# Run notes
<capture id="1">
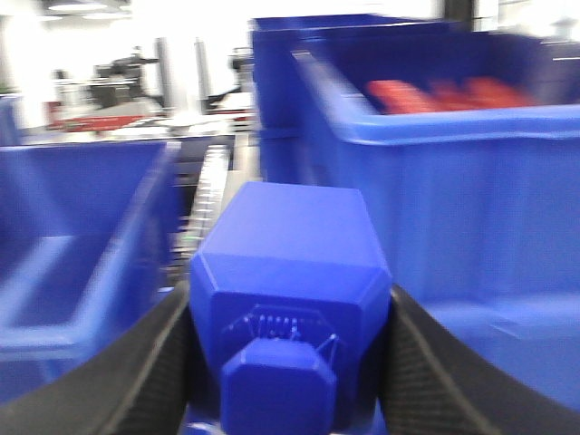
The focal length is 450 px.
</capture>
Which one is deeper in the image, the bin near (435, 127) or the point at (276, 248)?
The bin near (435, 127)
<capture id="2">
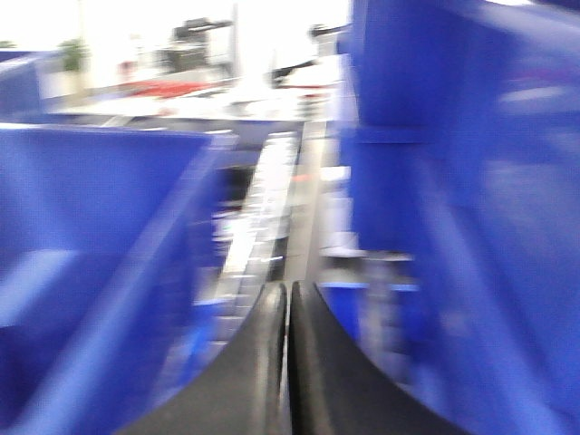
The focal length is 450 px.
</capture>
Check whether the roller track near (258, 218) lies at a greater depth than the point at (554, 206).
Yes
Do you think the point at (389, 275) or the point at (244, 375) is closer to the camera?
The point at (244, 375)
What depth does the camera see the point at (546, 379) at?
8.4 inches
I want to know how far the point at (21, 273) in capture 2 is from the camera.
21.5 inches
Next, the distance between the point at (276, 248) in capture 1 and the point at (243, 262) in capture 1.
0.4 inches
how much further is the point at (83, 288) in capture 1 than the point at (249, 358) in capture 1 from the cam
22.7 inches
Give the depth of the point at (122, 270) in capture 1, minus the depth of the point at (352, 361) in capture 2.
13.1 inches
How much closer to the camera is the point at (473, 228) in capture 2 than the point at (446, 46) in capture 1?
16.4 inches
